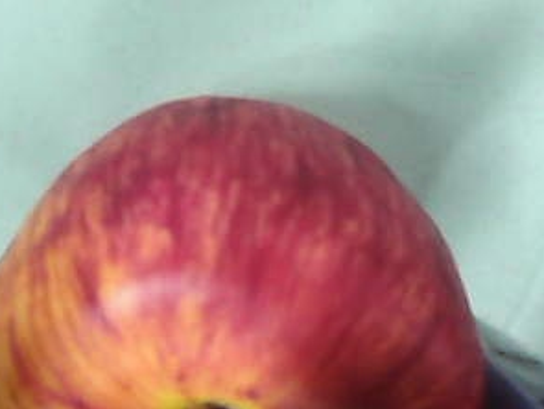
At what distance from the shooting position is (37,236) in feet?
0.315

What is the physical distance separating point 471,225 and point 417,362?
0.076 m

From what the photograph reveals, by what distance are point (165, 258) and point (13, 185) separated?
91 millimetres

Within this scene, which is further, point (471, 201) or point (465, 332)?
point (471, 201)

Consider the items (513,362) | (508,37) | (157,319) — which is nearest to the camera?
(157,319)

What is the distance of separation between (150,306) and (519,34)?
10.8 cm

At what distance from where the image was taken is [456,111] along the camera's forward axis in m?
0.165

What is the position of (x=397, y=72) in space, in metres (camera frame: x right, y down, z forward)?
(0.025, -0.026, 0.165)

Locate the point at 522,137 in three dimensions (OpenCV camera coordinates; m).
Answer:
(0.049, -0.013, 0.164)

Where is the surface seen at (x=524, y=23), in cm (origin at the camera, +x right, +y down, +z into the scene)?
(4.9, -3.6, 16.4)

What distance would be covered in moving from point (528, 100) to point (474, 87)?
0.010 metres

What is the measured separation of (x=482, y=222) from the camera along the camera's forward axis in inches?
6.48

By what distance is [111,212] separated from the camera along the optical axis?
9.1cm

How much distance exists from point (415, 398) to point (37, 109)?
10.5 cm

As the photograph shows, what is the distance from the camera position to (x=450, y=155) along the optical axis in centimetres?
16.5

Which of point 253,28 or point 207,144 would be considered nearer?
point 207,144

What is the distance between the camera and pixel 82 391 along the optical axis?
0.293ft

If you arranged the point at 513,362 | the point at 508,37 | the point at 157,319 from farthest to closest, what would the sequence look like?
the point at 508,37 → the point at 513,362 → the point at 157,319

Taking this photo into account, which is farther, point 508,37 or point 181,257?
point 508,37

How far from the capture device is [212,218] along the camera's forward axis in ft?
0.292

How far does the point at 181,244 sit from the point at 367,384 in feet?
0.082

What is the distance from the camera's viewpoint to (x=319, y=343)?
0.291 ft

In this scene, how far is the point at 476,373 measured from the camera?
103 mm
